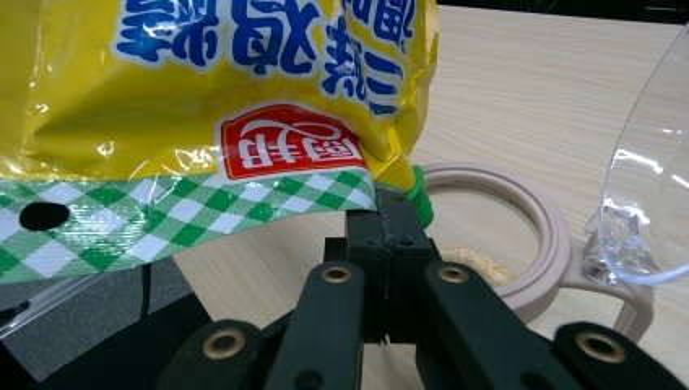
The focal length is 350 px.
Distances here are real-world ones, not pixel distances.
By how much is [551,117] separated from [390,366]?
27.9cm

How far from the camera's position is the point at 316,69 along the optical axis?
0.360 feet

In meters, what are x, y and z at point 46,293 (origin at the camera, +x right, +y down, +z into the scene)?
(-1.017, 0.337, 1.198)

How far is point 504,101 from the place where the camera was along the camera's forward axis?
0.370 m

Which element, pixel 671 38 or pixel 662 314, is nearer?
pixel 662 314

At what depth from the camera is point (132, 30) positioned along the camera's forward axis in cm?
9.0

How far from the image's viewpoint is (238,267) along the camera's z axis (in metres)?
0.270

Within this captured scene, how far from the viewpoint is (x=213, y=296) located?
0.833 feet

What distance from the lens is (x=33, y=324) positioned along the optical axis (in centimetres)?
110.8

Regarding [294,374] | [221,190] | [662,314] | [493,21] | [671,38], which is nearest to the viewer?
[294,374]

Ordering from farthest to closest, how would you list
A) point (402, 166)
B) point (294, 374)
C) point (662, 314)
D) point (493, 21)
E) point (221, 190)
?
1. point (493, 21)
2. point (662, 314)
3. point (402, 166)
4. point (221, 190)
5. point (294, 374)

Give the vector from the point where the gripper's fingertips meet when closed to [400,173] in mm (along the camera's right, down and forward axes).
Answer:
(11, -14, 14)

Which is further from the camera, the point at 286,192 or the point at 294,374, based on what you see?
the point at 286,192

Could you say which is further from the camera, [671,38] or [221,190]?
[671,38]

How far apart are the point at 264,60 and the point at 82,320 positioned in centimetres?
132.3

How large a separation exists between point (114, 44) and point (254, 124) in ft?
0.134

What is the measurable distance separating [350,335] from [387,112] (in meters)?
0.083

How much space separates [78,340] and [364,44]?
1312 mm

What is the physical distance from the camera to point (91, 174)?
0.259ft

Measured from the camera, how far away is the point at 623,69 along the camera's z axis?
1.236 feet

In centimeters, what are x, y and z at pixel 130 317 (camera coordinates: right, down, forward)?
(-64.0, 37.0, 105.4)

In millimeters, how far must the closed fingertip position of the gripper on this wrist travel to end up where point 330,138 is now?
28

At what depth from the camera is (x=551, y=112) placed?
341 mm

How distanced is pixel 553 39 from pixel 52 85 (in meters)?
0.540

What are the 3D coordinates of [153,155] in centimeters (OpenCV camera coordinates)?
(-4.5, -0.9, 8.4)

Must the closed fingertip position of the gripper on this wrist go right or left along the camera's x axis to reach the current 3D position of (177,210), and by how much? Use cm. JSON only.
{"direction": "left", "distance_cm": 4.7}

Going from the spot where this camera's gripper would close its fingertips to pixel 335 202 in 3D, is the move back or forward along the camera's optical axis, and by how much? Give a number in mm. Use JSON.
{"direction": "back", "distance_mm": 20}
